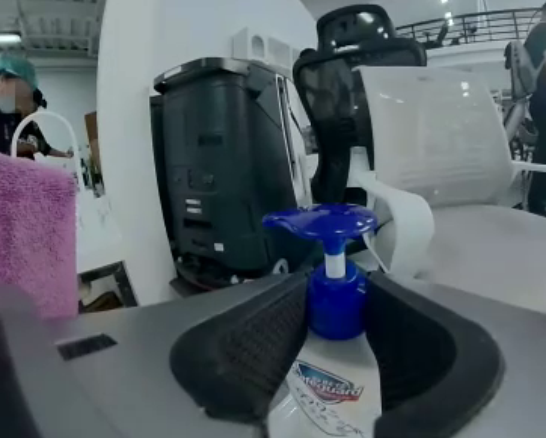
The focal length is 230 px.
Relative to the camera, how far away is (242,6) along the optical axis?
6.247 ft

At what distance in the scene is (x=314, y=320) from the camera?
0.344 ft

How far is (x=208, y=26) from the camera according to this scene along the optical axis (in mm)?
1780

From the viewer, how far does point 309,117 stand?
33.48 inches

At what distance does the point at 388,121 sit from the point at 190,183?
84.6 cm

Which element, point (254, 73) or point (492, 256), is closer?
point (492, 256)

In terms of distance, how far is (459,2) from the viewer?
2.537 m

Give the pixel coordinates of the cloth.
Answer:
(11, 221)

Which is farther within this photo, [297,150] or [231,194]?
[297,150]

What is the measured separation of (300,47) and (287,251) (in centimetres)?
288.5

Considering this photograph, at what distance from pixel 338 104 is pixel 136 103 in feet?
3.075

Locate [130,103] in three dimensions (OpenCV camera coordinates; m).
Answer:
(-0.698, -0.490, 0.953)

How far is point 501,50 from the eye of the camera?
2.263 metres

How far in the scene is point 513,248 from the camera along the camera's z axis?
29.3 cm

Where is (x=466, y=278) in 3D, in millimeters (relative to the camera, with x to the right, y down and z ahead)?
(290, 112, 280)

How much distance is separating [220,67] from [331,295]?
945 millimetres

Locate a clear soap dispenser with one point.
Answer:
[325, 388]

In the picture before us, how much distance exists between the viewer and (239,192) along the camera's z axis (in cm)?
95.1

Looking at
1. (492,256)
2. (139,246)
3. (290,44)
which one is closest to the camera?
(492,256)
